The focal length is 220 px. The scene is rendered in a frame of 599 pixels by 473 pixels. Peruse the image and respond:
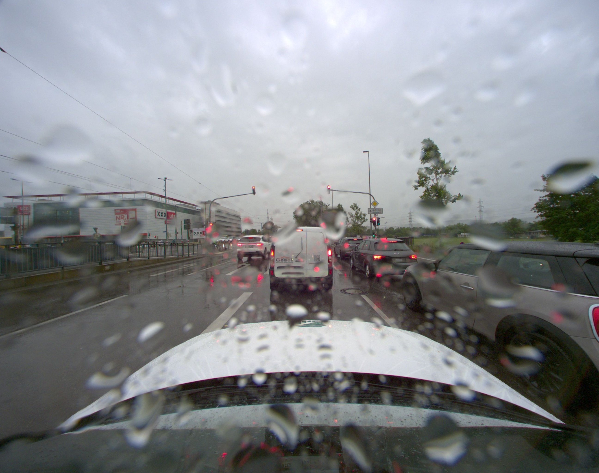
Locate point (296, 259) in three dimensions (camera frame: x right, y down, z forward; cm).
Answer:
(-19, 63, 587)

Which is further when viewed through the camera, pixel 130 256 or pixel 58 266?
pixel 130 256

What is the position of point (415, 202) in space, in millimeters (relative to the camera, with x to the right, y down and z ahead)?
(10792, -3096, 21592)

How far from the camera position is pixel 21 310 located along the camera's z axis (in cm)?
666

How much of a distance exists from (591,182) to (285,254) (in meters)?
40.1

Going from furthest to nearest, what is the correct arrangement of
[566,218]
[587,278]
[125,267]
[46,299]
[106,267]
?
[566,218] > [125,267] > [106,267] > [46,299] > [587,278]

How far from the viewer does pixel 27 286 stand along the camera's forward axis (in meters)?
6.60

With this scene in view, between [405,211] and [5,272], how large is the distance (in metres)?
24.6

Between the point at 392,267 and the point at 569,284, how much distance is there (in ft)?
17.3

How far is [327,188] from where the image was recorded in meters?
22.9

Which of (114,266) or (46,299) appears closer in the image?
(46,299)

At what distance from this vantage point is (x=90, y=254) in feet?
29.0

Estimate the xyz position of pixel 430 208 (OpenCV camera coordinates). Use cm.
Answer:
(972, -198, 1716)

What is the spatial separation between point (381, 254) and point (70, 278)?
1084cm

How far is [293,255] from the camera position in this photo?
587 centimetres

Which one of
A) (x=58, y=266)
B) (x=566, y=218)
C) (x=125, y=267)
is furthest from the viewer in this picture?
(x=566, y=218)

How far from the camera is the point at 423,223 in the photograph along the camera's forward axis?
2155 cm

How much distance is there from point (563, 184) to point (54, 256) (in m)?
47.1

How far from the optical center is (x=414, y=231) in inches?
861

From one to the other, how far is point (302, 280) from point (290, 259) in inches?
24.1

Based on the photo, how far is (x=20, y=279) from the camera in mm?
6525

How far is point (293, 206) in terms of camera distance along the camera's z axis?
5.90m

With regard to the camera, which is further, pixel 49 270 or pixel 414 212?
pixel 414 212
